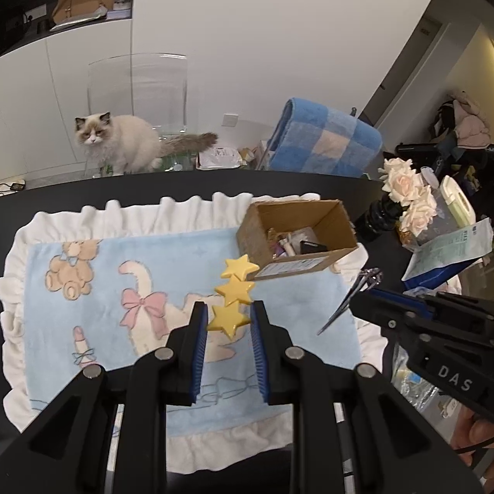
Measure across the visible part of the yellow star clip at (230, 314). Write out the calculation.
Actual size ≈ 1.6 cm
Opposite edges: (223, 332), (236, 301)
Apparent size = √((236 - 223)² + (332 - 301)²) = 34 px
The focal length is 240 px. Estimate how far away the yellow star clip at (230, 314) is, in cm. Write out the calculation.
Depth = focal length × actual size / apparent size = 240 × 1.6 / 34 = 11.3 cm
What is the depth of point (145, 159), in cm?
77.6
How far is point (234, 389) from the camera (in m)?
0.343
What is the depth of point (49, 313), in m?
0.320
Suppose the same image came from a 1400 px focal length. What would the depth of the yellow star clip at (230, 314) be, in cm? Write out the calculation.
Depth = focal length × actual size / apparent size = 1400 × 1.6 / 34 = 65.9 cm
